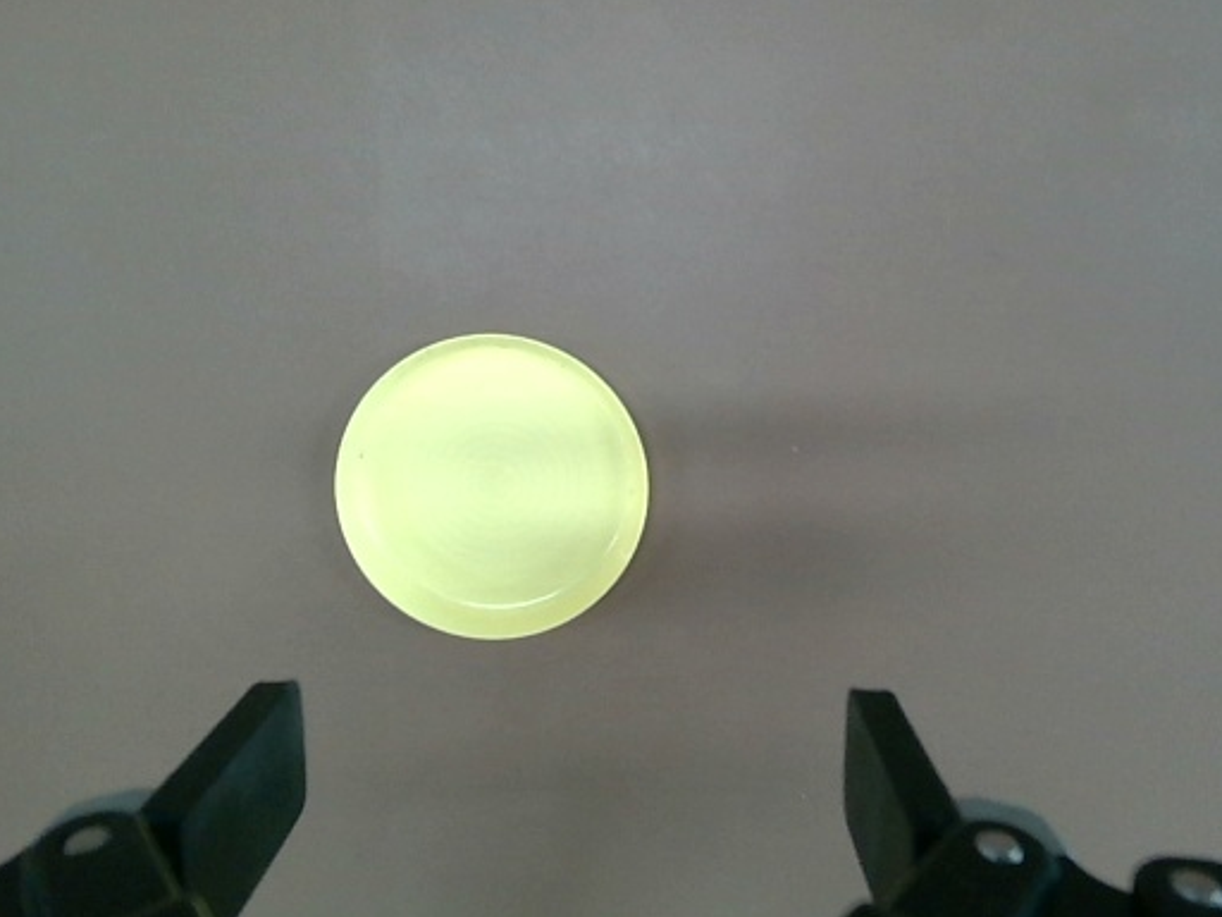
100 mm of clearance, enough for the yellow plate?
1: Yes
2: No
2: No
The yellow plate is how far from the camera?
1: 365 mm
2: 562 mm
2: 562 mm
